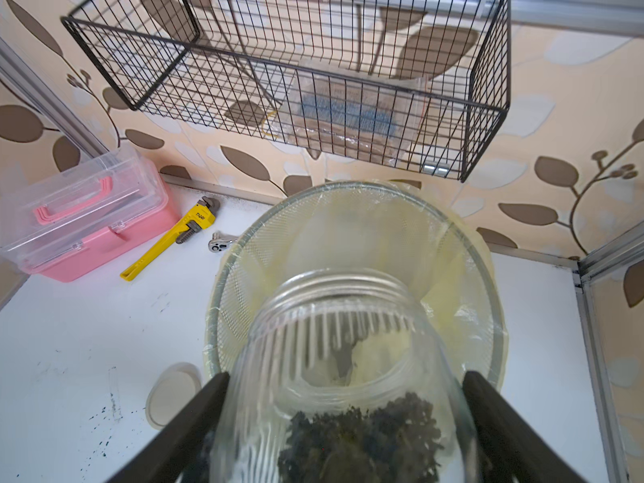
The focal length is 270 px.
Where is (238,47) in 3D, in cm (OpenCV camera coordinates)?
(-11.8, -25.9, 39.4)

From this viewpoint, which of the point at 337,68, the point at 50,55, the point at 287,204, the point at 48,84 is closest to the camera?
the point at 287,204

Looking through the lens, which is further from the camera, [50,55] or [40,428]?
[50,55]

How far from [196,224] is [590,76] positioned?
0.715 m

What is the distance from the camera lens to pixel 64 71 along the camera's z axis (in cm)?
57.1

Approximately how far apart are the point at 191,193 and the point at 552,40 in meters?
0.739

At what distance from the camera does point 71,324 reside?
1.892 ft

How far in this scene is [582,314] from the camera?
0.474 m

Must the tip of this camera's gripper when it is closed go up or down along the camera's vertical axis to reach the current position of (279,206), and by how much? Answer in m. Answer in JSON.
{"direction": "up", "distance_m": 0.086}

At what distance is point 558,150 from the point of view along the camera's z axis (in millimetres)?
379

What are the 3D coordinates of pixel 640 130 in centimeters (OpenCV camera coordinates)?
(42.9, -13.9, 32.5)

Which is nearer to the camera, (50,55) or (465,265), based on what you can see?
(465,265)

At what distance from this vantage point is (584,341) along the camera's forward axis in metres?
0.458

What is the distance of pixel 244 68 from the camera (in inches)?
16.37

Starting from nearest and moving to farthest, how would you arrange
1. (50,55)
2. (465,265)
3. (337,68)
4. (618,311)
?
1. (465,265)
2. (337,68)
3. (618,311)
4. (50,55)

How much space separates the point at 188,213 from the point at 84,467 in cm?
43.8

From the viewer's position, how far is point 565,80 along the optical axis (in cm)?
31.4

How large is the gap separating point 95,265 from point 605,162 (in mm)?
948

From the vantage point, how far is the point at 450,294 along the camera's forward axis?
271 mm

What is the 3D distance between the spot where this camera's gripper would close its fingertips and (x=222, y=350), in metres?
0.182

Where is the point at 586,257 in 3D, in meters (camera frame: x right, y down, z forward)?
(0.529, 0.030, 0.497)

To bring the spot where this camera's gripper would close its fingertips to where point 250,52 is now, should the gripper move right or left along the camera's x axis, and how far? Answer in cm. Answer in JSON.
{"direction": "left", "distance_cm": 10.9}

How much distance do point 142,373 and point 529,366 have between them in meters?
0.680

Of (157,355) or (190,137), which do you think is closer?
(157,355)

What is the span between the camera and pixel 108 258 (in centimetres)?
62.0

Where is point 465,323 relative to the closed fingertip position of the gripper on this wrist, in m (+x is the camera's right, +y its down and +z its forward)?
(0.128, 0.023, 0.151)

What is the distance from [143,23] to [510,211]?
2.143 ft
